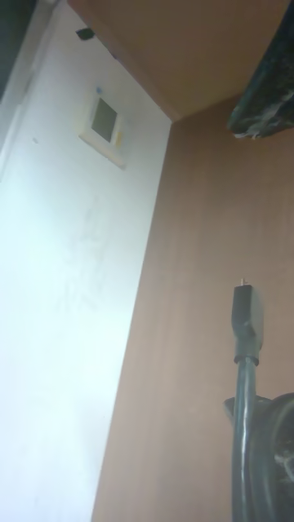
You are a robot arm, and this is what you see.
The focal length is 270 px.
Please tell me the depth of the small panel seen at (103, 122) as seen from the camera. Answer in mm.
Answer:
569 millimeters
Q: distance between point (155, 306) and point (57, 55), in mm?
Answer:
548 millimeters
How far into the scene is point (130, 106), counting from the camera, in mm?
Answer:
647 millimeters
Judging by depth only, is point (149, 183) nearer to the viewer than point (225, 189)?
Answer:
no
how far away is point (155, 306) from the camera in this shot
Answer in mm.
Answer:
613 millimeters
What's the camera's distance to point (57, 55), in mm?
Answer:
505 millimeters
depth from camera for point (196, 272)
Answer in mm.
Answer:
566 millimeters
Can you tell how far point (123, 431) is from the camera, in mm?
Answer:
571 millimeters
